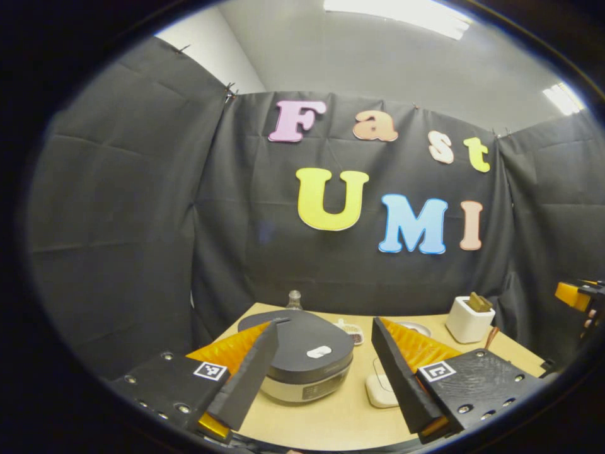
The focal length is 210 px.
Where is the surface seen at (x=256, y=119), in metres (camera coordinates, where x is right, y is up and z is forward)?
(-0.299, 0.731, 1.036)

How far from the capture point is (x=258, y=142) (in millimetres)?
1025

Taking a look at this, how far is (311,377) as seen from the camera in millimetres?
264

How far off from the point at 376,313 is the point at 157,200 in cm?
127.0

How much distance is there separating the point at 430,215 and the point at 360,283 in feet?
1.82

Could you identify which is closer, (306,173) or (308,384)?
(308,384)

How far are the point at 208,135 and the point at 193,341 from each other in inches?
54.52

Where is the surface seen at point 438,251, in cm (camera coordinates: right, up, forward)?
(72.7, -14.6, 90.2)

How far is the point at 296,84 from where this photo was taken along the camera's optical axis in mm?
1995

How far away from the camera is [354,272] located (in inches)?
37.41

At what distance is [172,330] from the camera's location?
73.7 cm

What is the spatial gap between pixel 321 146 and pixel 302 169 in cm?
18.0

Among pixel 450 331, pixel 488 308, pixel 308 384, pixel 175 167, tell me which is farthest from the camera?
pixel 175 167

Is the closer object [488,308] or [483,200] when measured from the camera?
[488,308]

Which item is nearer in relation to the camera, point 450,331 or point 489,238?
point 450,331

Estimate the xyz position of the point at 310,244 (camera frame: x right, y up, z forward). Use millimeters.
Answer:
(37, -99, 977)

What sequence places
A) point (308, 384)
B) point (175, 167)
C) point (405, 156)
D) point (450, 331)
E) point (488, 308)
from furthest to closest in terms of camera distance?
point (405, 156), point (175, 167), point (450, 331), point (488, 308), point (308, 384)

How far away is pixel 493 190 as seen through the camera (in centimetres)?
85.0

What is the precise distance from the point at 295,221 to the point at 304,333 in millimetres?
665

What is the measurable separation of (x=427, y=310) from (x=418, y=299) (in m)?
0.12

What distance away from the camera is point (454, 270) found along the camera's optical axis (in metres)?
0.89

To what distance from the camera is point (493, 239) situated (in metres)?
0.85

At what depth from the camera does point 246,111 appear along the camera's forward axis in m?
1.05
